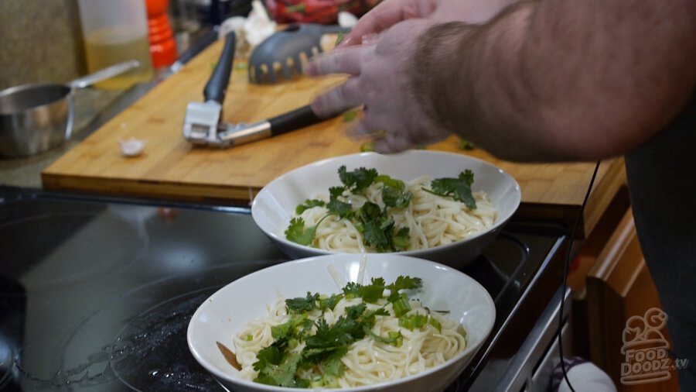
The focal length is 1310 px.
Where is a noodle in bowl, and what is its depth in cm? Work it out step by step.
Position in the image: (423, 218)
Opposite edges: (251, 206), (518, 204)
Size in the image = √((518 − 251)² + (206 − 204)²) = 267 px
Physical size ≈ 21.0 cm
Distance from the camera = focal length × physical size ÷ size in the image = 1310 × 21.0 ÷ 267 = 103.0 cm
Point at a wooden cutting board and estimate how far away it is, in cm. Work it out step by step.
Position in the image: (274, 152)
Opposite edges: (56, 161), (622, 175)
Size in the image = √((622 − 56)² + (175 − 161)²) = 566 px
Physical size ≈ 53.6 cm
Distance from the camera = focal length × physical size ÷ size in the image = 1310 × 53.6 ÷ 566 = 124.1 cm
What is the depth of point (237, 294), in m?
0.920
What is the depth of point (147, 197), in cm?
119.7
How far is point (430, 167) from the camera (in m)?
1.106
